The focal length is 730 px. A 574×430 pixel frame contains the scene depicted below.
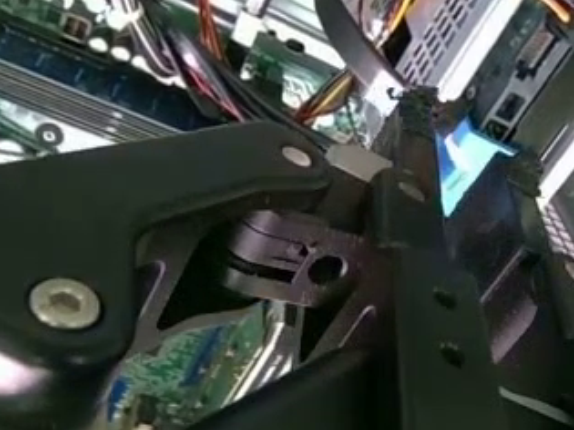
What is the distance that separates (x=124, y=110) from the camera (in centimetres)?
30.2

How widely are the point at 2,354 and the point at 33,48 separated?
0.262m

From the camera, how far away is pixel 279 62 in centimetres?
32.6

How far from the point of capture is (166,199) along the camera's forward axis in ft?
0.297

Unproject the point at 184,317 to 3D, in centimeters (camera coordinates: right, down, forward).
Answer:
(-1.4, 1.4, 10.5)

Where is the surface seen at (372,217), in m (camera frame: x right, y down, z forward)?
(0.013, 0.000, 0.111)

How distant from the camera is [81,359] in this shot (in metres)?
0.068

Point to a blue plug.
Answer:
[472, 166]

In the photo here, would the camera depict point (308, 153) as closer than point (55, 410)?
No

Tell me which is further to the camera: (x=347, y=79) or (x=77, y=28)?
(x=77, y=28)

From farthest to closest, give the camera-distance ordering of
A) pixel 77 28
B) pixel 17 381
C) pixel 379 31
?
pixel 77 28 > pixel 379 31 > pixel 17 381

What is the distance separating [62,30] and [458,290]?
259mm

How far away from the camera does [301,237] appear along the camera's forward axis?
109mm

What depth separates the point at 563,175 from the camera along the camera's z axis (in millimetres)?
194

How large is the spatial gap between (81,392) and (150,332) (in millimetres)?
27

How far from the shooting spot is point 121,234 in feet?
0.270

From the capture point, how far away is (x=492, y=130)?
0.626 feet
